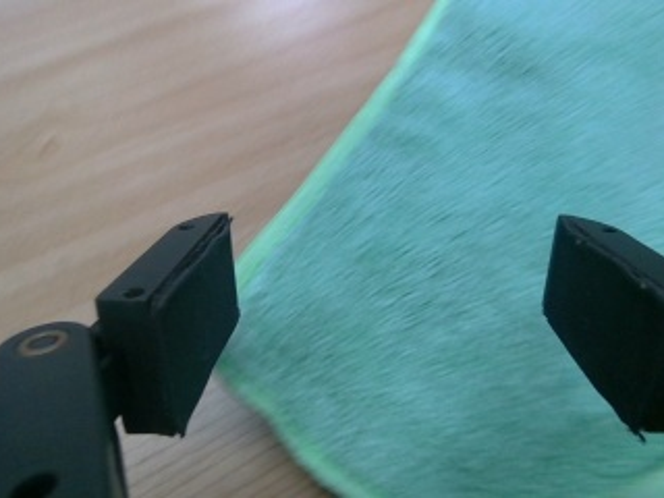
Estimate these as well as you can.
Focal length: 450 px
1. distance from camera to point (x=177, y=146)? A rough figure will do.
162 mm
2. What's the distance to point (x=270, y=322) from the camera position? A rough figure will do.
124 mm
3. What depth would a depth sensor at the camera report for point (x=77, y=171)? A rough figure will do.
161 mm
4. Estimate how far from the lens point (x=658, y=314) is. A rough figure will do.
66 mm
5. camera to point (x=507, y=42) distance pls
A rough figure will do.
166 mm
